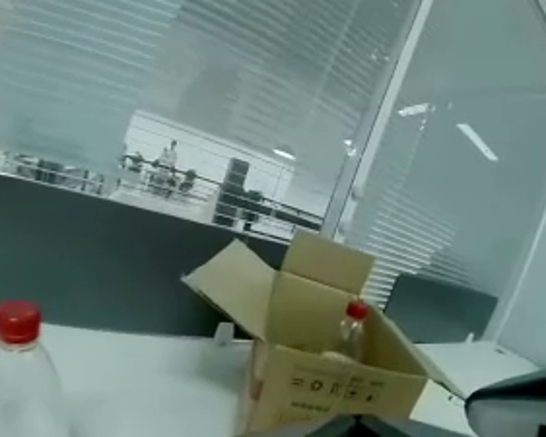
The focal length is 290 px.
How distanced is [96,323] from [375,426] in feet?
1.980

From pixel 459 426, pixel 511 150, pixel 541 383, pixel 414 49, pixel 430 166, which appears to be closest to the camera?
pixel 541 383

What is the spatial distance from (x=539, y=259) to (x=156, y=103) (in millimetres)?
1761

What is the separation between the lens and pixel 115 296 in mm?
539

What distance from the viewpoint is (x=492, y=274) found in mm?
1074

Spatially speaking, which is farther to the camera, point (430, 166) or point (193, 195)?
point (430, 166)

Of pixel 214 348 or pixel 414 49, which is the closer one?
pixel 214 348

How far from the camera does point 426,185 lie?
2.679 feet

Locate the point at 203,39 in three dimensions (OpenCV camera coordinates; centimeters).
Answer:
(-15.1, -35.7, 57.3)

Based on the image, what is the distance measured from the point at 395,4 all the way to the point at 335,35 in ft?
0.740

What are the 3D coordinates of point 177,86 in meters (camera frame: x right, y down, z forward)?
(-0.193, -0.260, 0.580)

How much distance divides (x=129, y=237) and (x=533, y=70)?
62.49 inches

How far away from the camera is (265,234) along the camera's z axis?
0.696 m

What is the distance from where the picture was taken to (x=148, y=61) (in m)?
0.552

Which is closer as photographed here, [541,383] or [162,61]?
[541,383]

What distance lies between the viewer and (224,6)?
565 mm

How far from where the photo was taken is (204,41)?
1.885 feet

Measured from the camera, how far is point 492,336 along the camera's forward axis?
3.921ft

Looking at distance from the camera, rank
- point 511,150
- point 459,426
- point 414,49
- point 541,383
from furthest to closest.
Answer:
point 511,150, point 414,49, point 459,426, point 541,383

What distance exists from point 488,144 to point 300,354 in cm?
107.7

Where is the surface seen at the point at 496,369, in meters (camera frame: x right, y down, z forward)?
(0.844, 0.579, 0.811)

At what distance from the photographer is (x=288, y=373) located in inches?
10.18

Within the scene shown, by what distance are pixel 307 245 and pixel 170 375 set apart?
341 millimetres
